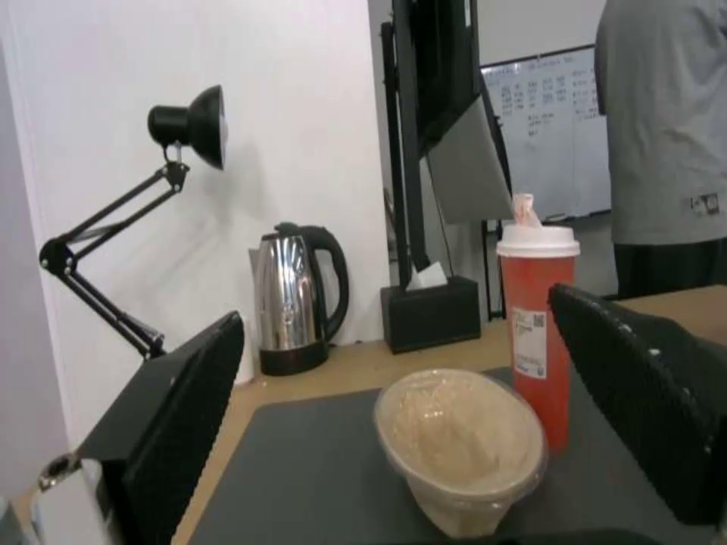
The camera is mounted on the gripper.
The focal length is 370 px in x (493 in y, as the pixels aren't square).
### Using depth, how far is the point at (185, 403) from the point at (391, 53)? Use a full sentence.
The distance separating the point at (185, 403) and the point at (391, 53) is roughly 139.6 cm.

### How far is the point at (232, 425) to the point at (166, 122)? Use a full sentence.
The direct distance between the point at (232, 425) and the point at (166, 122) works out to 42.2 cm.

### The point at (655, 358) is how far from the camera? Use a full sentence.
The point at (655, 358) has a depth from the camera of 7.7 cm.

### If I'm looking through this camera, how far away is the point at (166, 122)? Use a full sentence.
The image puts the point at (166, 122) at a depth of 66.4 cm.

